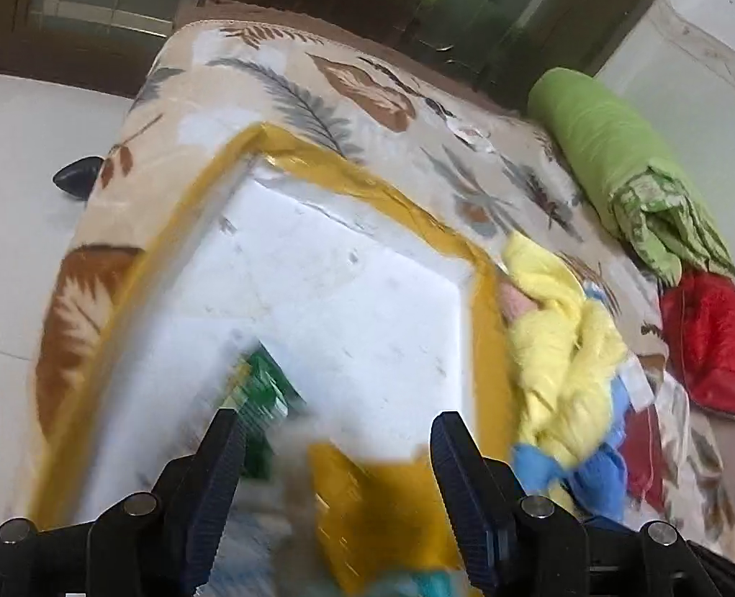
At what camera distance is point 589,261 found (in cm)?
55.3

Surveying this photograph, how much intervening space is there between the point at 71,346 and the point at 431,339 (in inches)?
8.27

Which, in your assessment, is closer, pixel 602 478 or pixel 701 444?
pixel 602 478

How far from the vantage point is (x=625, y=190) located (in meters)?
0.541

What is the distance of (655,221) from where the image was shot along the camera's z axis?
578 millimetres

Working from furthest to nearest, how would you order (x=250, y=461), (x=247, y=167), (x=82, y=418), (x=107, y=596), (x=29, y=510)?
1. (x=247, y=167)
2. (x=250, y=461)
3. (x=82, y=418)
4. (x=29, y=510)
5. (x=107, y=596)

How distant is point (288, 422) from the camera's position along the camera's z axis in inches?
7.89

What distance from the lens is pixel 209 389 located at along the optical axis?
0.622ft

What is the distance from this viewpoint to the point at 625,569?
0.062 meters

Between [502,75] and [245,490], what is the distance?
1.246 meters

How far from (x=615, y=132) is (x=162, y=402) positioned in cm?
71.3

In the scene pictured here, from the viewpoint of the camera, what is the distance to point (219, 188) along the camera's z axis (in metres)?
0.227

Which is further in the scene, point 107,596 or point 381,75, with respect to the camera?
point 381,75

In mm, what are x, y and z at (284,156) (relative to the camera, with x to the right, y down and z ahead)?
(-50, -88, 263)

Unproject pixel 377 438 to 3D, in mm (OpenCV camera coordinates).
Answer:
(6, 71, 220)

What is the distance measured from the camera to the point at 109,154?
0.897 ft

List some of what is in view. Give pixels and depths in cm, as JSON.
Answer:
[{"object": "green-and-white packet", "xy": [268, 392], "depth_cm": 17.3}, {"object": "folded green blanket", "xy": [623, 161], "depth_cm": 54.9}, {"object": "yellow cloth", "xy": [556, 335], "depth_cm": 29.0}, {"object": "yellow padded pouch", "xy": [376, 507], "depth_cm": 17.0}, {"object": "blue cloth", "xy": [594, 472], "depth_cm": 28.3}]

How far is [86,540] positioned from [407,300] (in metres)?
0.245
